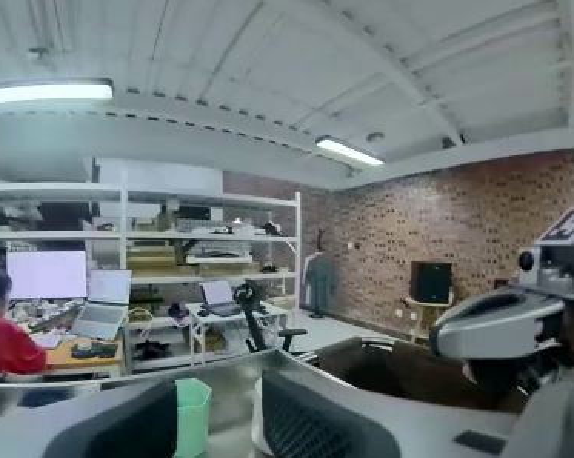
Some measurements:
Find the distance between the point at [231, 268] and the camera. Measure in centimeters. 221.1 centimeters.
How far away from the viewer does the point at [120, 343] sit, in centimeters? It's roughly 93.7 centimeters from the lens.
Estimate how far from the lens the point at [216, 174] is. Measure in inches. It's about 221.2 inches away.
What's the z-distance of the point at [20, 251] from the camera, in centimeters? Roughly 88.8 centimeters from the viewpoint.
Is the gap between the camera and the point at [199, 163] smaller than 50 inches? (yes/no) No.
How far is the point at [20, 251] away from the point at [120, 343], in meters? Close to 1.030 meters.
